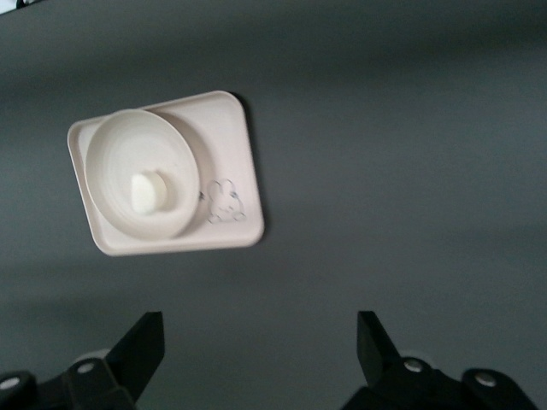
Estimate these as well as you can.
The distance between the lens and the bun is 46.4 cm.
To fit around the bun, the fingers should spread 5.0 cm.
